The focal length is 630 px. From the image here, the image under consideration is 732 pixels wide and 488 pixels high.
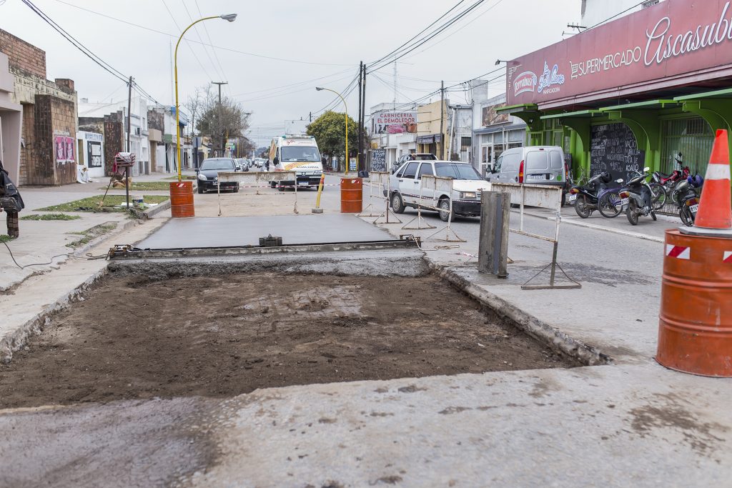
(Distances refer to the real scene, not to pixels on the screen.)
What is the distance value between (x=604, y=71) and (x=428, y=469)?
20.2m

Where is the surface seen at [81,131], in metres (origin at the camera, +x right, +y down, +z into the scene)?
(-18.78, -7.47, 41.66)

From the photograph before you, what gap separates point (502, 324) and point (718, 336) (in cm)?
219

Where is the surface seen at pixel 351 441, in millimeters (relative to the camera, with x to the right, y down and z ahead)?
(-81, 1091, 3471)

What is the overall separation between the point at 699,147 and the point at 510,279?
13.0 metres

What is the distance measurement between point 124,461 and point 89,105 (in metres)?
58.1

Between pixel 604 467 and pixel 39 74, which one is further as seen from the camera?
pixel 39 74

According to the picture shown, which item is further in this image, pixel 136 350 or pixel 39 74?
pixel 39 74

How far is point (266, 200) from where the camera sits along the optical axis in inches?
952

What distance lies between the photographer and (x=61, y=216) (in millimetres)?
15070

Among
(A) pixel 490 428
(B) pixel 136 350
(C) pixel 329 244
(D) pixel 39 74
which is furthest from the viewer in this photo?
(D) pixel 39 74

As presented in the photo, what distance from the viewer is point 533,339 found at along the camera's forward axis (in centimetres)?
573

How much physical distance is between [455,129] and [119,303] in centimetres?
4081

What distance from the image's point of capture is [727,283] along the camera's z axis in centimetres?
439

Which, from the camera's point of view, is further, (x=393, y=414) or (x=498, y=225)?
(x=498, y=225)

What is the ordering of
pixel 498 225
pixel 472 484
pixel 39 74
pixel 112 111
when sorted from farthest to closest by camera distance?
pixel 112 111
pixel 39 74
pixel 498 225
pixel 472 484

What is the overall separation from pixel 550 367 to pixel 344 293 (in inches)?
131

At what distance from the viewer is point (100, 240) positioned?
12.2 metres

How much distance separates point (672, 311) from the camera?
4594 millimetres

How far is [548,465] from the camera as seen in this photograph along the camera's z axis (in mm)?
3223

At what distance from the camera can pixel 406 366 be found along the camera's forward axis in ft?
16.1

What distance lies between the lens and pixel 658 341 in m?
4.80

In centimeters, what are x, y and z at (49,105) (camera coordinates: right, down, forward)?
(-1466, -643, 2920)
